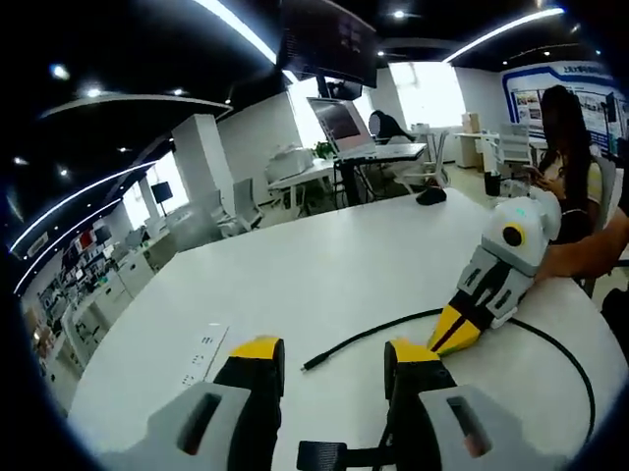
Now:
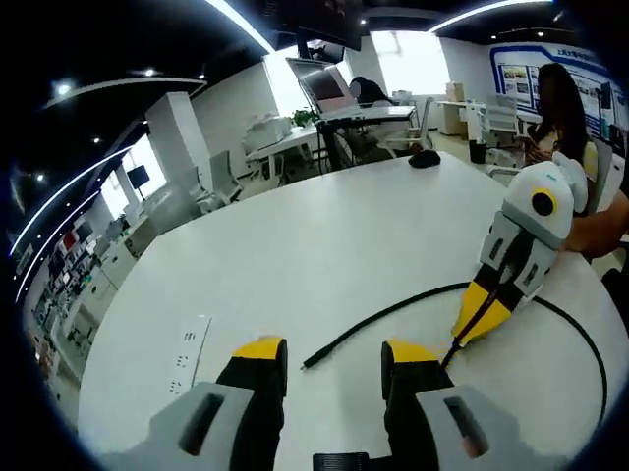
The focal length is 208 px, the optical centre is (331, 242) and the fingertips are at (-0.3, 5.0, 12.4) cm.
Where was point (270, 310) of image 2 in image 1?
[281, 322]
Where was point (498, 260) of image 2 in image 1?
[473, 287]
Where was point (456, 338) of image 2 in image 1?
[431, 350]
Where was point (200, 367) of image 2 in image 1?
[213, 365]
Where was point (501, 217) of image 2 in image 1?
[480, 249]
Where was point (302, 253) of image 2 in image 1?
[314, 278]
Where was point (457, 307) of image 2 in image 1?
[434, 326]
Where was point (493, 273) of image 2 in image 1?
[468, 298]
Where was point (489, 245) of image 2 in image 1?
[466, 274]
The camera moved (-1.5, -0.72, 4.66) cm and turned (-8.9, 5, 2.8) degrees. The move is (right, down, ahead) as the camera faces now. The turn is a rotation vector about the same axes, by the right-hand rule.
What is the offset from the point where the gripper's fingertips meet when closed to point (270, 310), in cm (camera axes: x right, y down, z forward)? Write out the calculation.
Same point in image 1: (281, 322)
Lens distortion: too large to triangulate
Depth ≈ 23.9 cm
Right of the camera ≈ -7.5 cm
Down from the camera ≈ 8.4 cm
Offset = (right, down, depth) - fingertips = (-7.5, 8.4, 23.9) - (-0.3, 5.0, 12.4) = (-7.2, 3.4, 11.5) cm
Would closing now pinch that exact spot? no
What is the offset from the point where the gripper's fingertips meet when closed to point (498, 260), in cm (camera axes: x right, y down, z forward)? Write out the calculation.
Same point in image 1: (473, 287)
Lens distortion: too large to triangulate
Depth ≈ 14.0 cm
Right of the camera ≈ 14.9 cm
Down from the camera ≈ 1.6 cm
Offset = (right, down, depth) - fingertips = (14.9, 1.6, 14.0) - (-0.3, 5.0, 12.4) = (15.2, -3.4, 1.6) cm
Would closing now pinch that exact spot? no
